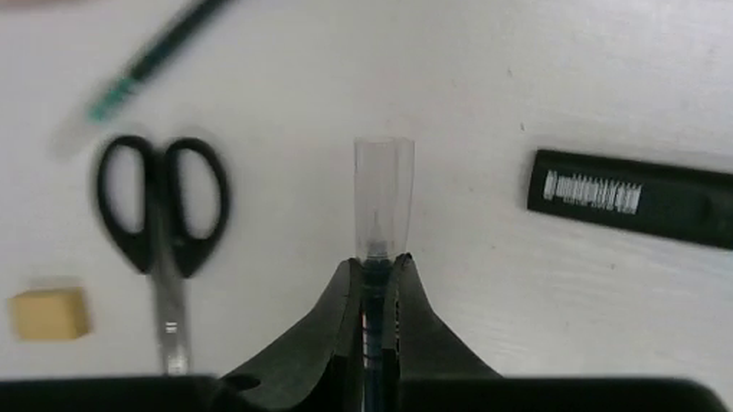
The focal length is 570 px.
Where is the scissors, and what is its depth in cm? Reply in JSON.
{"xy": [163, 251], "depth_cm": 25.0}
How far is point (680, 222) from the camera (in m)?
0.20
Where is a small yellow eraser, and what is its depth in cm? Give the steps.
Location: (45, 316)
Edge pixels: (11, 317), (86, 313)
Size in the image = sqrt((86 - 11)^2 + (317 - 313)^2) = 75 px
Real size ≈ 3.6 cm
Distance = focal length * real size / size in the image = 570 * 3.6 / 75 = 27.4 cm
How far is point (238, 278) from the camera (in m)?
0.25
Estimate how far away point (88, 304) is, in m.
0.27
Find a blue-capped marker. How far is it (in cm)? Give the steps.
Location: (707, 208)
Edge pixels: (684, 241), (695, 168)
Size in the image = sqrt((695 - 684)^2 + (241 - 168)^2) = 74 px
Real size ≈ 2.6 cm
Distance = focal length * real size / size in the image = 570 * 2.6 / 74 = 20.0 cm
